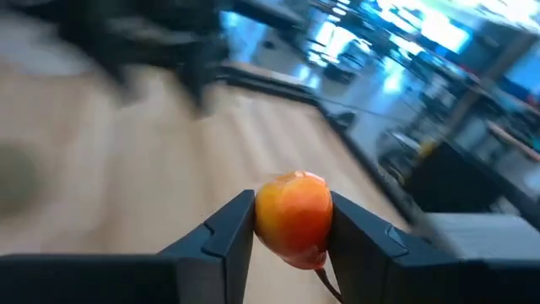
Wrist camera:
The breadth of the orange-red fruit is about 2.5 cm.
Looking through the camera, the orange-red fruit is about 8.7 cm away.
